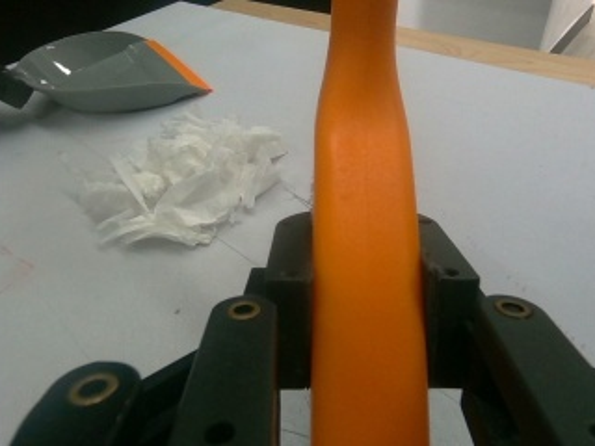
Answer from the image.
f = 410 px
Q: Can you estimate how long the white tissue paper is?
A) 0.134 metres
B) 0.063 metres
C) 0.287 metres
A: A) 0.134 metres
Q: I need to know which of the white tissue paper and the orange plastic brush handle is farther from the camera.
A) the orange plastic brush handle
B) the white tissue paper
A: B) the white tissue paper
